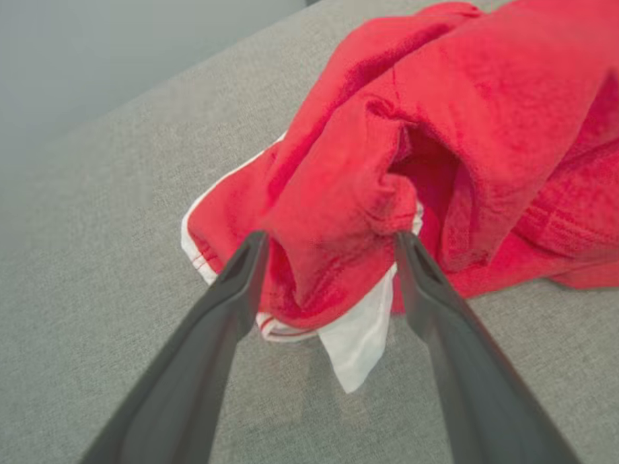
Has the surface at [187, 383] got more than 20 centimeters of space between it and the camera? no
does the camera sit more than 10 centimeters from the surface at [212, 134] yes
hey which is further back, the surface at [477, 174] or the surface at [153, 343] the surface at [153, 343]
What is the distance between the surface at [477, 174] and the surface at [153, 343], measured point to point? 22.7 centimeters
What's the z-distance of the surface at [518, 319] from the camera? 18.9 centimeters
